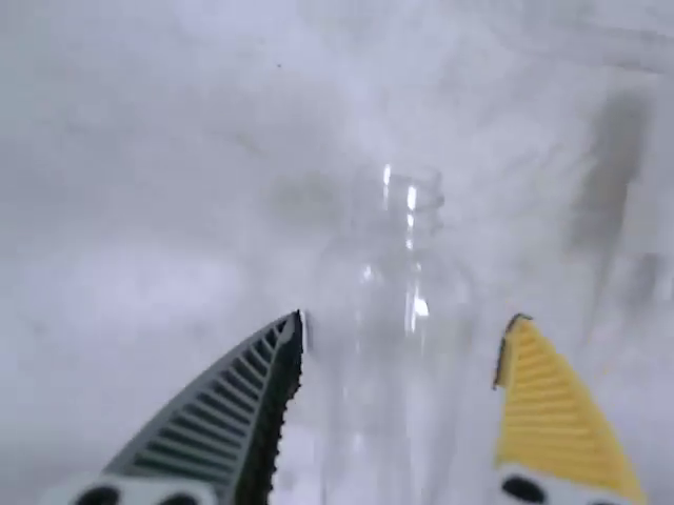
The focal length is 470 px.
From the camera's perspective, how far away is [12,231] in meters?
0.138

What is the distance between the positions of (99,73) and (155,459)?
95 millimetres

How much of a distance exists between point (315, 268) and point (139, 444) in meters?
0.073

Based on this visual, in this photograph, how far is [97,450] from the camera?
172mm

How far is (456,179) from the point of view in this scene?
0.437 ft

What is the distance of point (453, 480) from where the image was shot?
0.179m

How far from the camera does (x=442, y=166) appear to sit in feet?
0.432

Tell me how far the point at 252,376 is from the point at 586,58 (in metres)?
0.113

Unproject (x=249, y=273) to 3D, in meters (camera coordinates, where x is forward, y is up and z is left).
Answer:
(0.144, -0.006, 0.027)

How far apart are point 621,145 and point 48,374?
0.188 m

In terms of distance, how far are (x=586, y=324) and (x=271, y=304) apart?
0.101 m

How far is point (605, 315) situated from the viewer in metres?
0.151

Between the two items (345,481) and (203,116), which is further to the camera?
(345,481)

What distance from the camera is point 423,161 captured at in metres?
0.131

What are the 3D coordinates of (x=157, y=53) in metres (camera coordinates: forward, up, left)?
(0.120, 0.051, 0.045)

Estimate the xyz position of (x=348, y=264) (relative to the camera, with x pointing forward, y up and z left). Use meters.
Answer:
(0.143, -0.003, -0.003)

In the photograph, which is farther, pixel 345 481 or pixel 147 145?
pixel 345 481

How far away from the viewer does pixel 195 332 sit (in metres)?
0.152

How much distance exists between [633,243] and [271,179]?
0.108m

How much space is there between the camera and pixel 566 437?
87 millimetres
